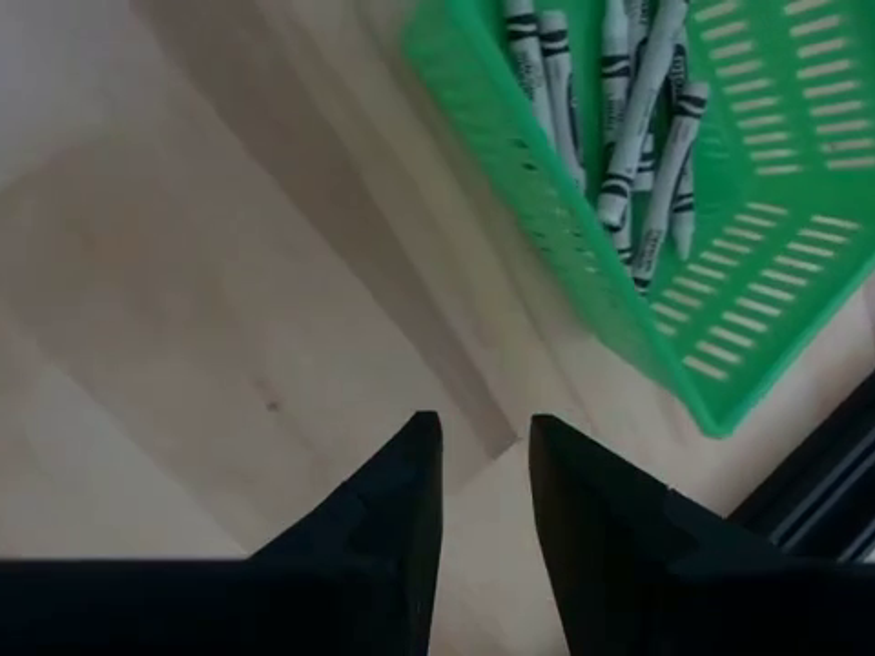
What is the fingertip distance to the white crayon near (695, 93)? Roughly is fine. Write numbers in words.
Fourteen centimetres

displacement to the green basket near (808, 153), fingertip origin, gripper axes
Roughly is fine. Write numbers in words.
Right by twelve centimetres; up by four centimetres; forward by twelve centimetres

